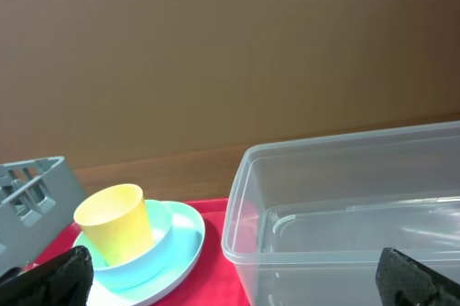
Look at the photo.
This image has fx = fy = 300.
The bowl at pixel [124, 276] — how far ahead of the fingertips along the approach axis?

5.9 in.

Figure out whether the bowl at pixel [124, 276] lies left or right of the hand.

Left.

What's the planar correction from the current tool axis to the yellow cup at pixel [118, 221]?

4.7 in to the left / 4.6 in down.

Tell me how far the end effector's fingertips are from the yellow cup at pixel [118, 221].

9.4 in.

